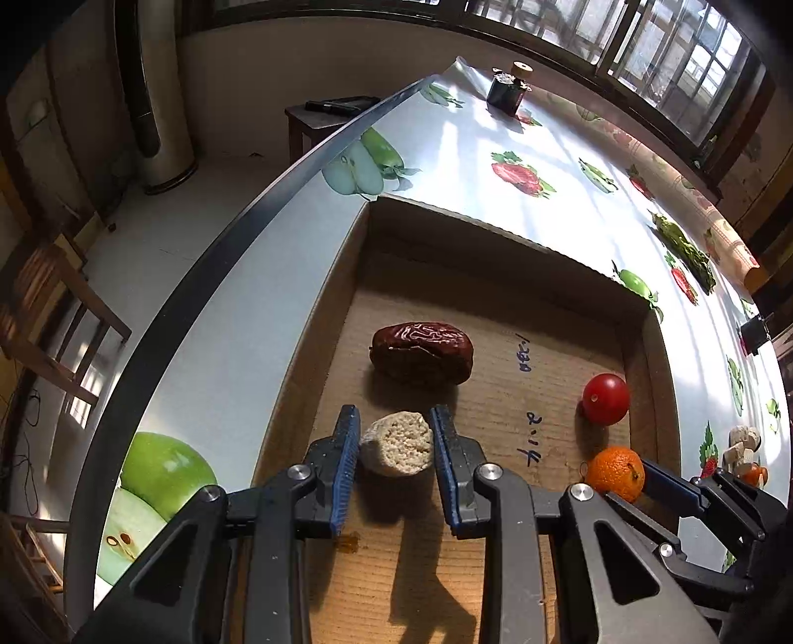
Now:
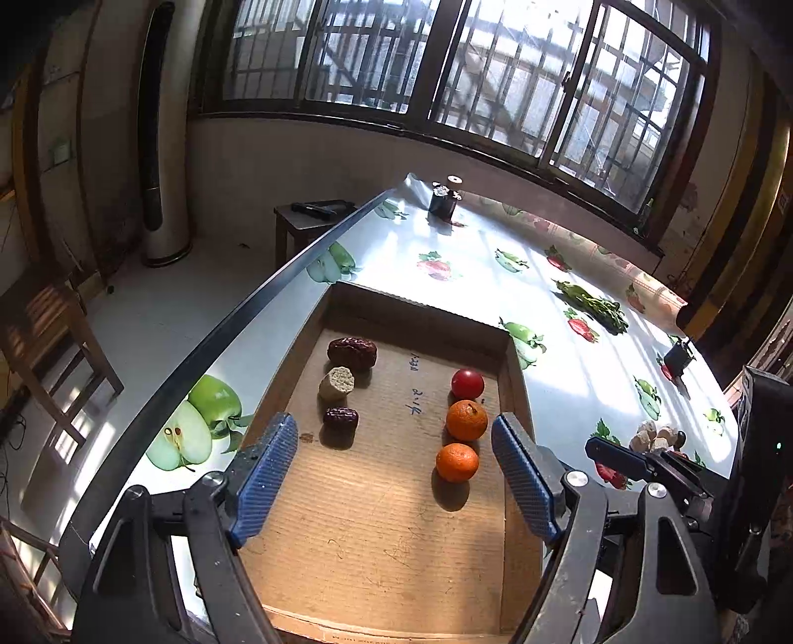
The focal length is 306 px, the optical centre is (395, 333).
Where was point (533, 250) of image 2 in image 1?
[614, 167]
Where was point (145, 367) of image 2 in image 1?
[153, 305]
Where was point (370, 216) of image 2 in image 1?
[415, 99]
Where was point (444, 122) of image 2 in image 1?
[484, 15]
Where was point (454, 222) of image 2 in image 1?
[522, 118]
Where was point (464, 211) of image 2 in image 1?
[530, 107]
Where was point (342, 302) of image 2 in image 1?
[387, 232]
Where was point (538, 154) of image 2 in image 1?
[595, 61]
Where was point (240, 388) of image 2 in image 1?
[205, 447]
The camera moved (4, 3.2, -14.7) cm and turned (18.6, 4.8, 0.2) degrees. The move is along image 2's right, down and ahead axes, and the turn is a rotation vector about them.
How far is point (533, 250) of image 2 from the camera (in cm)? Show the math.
Same point in image 1: (614, 167)
Lens distortion: too large to triangulate
Estimated depth ≈ 64.5 cm
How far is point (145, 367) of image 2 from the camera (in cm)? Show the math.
Same point in image 1: (153, 305)
Lens distortion: too large to triangulate
Estimated depth ≈ 94.2 cm
